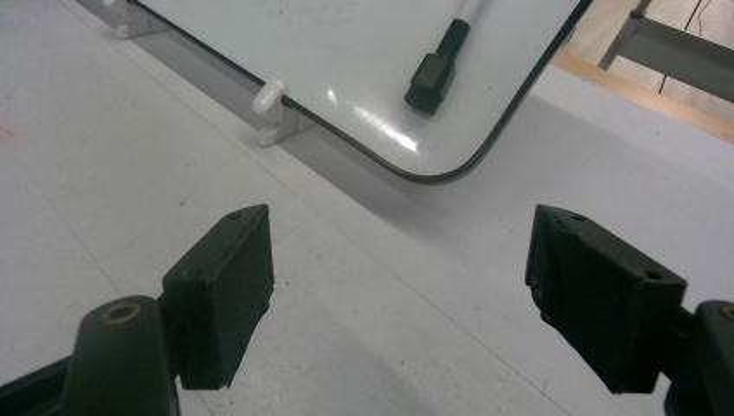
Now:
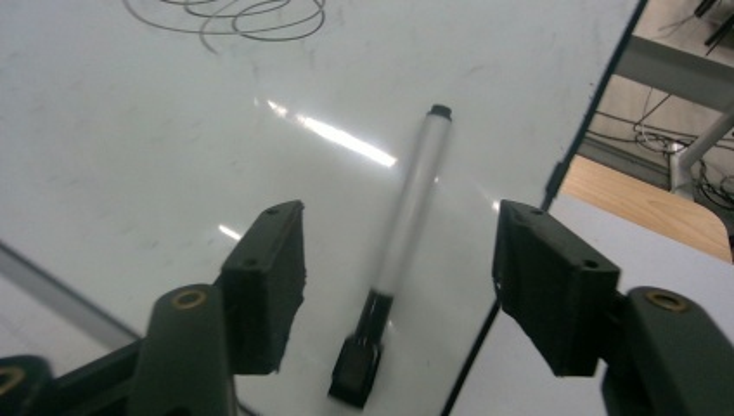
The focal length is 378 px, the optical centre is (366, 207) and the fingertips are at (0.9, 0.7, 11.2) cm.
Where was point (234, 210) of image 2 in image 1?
out of view
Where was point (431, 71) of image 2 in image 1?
out of view
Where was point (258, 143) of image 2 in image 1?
out of view
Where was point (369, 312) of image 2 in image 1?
[450, 35]
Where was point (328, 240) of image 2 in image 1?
out of view
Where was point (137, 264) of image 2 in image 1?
[264, 27]
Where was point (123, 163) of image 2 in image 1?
out of view
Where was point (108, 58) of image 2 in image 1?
out of view
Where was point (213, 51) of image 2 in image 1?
out of view
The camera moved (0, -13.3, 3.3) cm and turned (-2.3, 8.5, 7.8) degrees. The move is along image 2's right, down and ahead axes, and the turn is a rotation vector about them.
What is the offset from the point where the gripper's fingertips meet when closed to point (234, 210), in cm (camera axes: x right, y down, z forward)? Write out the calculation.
Same point in image 1: out of view, so can't triangulate
Depth by eye ≈ 16.9 cm
Right of the camera = (x - centre x) · depth / focal length = (234 - 366) · 16.9 / 378 = -5.9 cm
Down from the camera = (y - centre y) · depth / focal length = (210 - 207) · 16.9 / 378 = 0.1 cm
From the fingertips = (right, down, depth) - fingertips = (-5.9, 0.1, 16.9) - (0.9, 0.7, 11.2) = (-6.8, -0.6, 5.7) cm
Between the fingers? no
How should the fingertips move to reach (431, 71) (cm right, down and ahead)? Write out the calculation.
Same point in image 1: out of view, so can't triangulate
Depth by eye ≈ 15.5 cm
Right of the camera = (x - centre x) · depth / focal length = (431 - 366) · 15.5 / 378 = 2.7 cm
Down from the camera = (y - centre y) · depth / focal length = (71 - 207) · 15.5 / 378 = -5.6 cm
From the fingertips = (right, down, depth) - fingertips = (2.7, -5.6, 15.5) - (0.9, 0.7, 11.2) = (1.8, -6.3, 4.3) cm
Between the fingers? no
